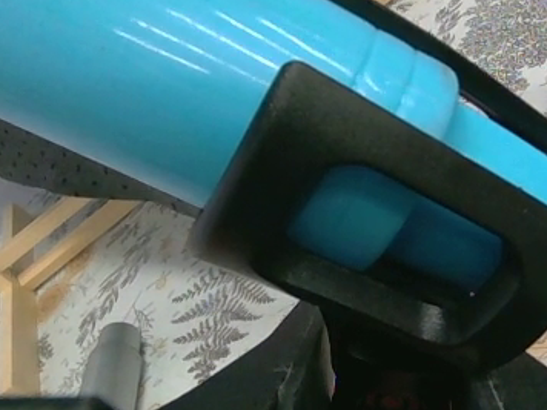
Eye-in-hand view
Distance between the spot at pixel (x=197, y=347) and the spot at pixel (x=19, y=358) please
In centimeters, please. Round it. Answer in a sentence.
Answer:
Measured in 3D, the distance from the spot at pixel (x=197, y=347) to the spot at pixel (x=19, y=358) is 15 centimeters.
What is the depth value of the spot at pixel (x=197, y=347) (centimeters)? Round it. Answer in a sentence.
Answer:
Along the camera's viewing axis, the spot at pixel (x=197, y=347) is 42 centimeters out.
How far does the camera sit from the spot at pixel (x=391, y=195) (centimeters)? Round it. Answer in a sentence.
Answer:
The estimated depth of the spot at pixel (x=391, y=195) from the camera is 8 centimeters.
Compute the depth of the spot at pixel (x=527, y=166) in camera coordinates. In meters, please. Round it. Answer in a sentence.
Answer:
The distance from the camera to the spot at pixel (x=527, y=166) is 0.08 meters.
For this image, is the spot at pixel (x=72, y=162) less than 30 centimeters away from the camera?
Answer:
No.
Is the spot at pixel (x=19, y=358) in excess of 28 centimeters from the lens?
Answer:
Yes.
